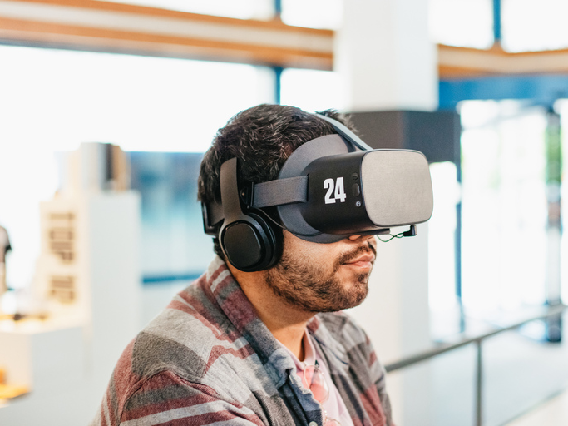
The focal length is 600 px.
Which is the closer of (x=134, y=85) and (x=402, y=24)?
(x=402, y=24)

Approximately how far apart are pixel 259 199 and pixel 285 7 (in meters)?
4.45

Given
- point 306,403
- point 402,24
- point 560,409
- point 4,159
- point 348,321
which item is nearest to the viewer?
point 306,403

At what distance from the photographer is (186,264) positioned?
229 inches

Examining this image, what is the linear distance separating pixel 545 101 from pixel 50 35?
3928mm

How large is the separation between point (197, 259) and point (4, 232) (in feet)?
6.36

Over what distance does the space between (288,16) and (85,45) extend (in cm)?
167

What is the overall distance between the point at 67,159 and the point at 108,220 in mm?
476

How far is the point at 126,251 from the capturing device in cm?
414

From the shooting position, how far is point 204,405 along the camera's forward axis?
0.83 meters

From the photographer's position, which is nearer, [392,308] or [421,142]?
[421,142]

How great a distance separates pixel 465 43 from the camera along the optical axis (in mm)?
4987

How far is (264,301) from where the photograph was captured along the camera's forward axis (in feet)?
3.43

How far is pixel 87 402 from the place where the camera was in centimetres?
377

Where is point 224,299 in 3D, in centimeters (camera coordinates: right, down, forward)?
(-10, 15, 102)

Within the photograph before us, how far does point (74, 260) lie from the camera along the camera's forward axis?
12.9 feet

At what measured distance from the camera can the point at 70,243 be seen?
3958mm

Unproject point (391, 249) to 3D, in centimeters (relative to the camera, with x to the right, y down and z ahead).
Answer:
(53, 18, 295)

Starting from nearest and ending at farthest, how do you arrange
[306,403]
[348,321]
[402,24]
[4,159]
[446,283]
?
1. [306,403]
2. [348,321]
3. [402,24]
4. [4,159]
5. [446,283]

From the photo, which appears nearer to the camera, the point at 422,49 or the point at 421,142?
the point at 421,142

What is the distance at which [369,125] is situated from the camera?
1.50 m

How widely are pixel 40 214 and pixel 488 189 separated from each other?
3970 millimetres

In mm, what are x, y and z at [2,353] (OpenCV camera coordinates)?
(-1614, 803, 3499)
